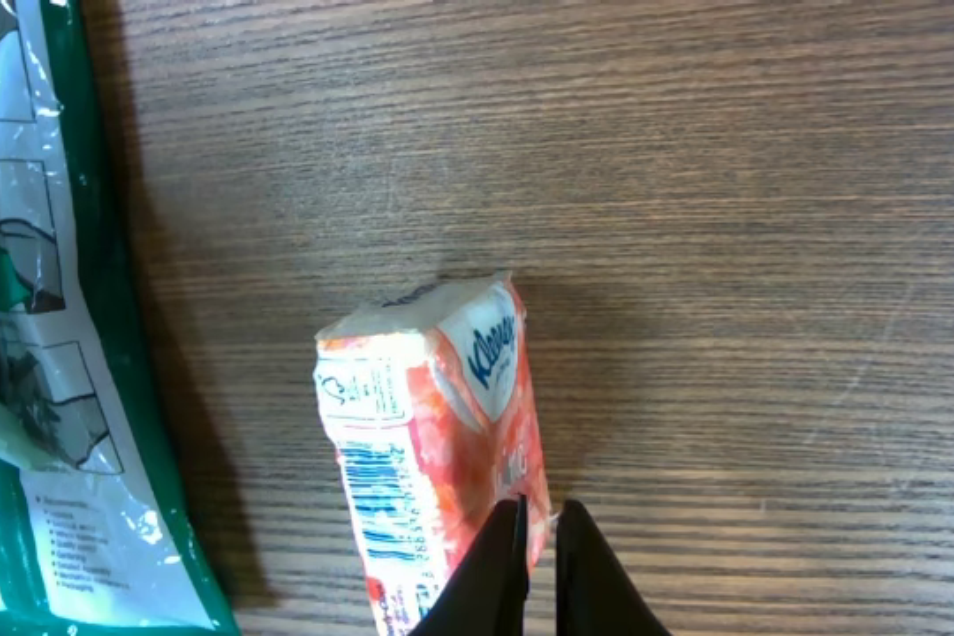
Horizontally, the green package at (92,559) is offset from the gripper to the left.
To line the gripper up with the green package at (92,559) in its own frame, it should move 0.139 m left and 0.070 m down.
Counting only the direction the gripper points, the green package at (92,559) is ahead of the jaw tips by 0.056 m.
